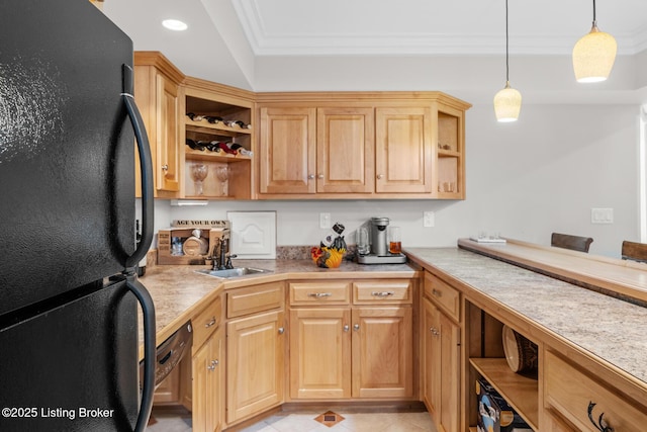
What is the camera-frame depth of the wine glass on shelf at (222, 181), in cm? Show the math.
Opposite edges: (222, 164), (222, 196)
Real size across the line of sight: about 24.1 cm
Apparent size = 196 - 164 = 32 px
Focal length: about 370 px
Distance = focal length * real size / apparent size = 370 * 24.1 / 32 = 278.7 cm
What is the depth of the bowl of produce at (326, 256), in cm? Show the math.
Opposite edges: (310, 251), (345, 255)
Real size across the line of sight: about 23.3 cm
Apparent size = sqrt((345 - 310)^2 + (255 - 251)^2) = 35 px
Distance = focal length * real size / apparent size = 370 * 23.3 / 35 = 246.3 cm
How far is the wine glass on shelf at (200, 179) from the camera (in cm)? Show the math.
Opposite edges: (199, 163), (199, 196)
Real size across the line of sight: about 23.9 cm
Apparent size = 196 - 163 = 33 px
Distance = focal length * real size / apparent size = 370 * 23.9 / 33 = 268.0 cm
